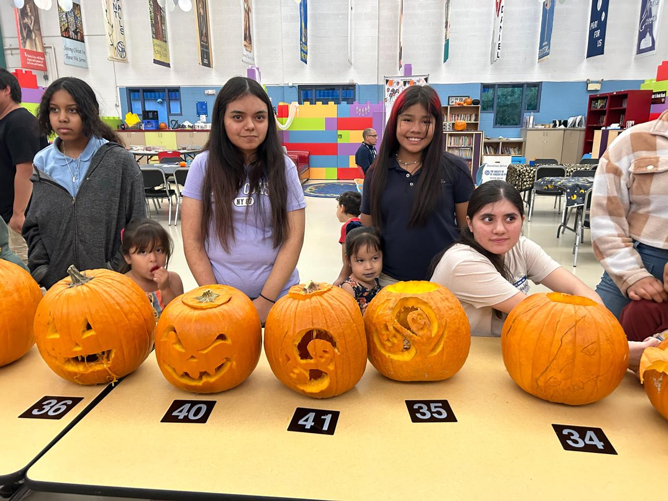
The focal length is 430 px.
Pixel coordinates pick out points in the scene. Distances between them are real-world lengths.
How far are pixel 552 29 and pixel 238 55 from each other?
8782 mm

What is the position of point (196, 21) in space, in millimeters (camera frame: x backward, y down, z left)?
(-10188, -5420, 3250)

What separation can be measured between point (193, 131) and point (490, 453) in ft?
40.3

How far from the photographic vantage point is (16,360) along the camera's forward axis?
1.25 m

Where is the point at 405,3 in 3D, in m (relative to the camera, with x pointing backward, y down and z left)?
(-12.09, -6.93, -2.01)

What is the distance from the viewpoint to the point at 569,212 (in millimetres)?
6062

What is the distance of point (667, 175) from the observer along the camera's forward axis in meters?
1.37

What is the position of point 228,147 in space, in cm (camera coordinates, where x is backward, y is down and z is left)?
(-158, -38, 39)

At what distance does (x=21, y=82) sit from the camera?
33.0 ft

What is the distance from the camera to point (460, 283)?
139 cm

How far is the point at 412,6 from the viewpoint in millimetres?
12047

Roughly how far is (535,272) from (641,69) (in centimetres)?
1329

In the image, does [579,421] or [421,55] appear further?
[421,55]

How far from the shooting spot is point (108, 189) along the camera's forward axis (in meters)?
1.81

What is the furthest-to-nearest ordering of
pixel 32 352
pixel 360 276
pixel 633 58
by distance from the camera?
1. pixel 633 58
2. pixel 360 276
3. pixel 32 352

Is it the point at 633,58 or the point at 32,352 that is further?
the point at 633,58

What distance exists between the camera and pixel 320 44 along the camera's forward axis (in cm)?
1255

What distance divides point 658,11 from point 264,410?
1192 cm

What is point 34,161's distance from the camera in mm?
1817

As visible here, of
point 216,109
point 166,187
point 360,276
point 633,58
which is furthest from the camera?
point 633,58

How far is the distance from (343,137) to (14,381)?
1131 centimetres

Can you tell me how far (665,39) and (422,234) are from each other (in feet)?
43.6

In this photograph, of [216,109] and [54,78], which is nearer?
[216,109]
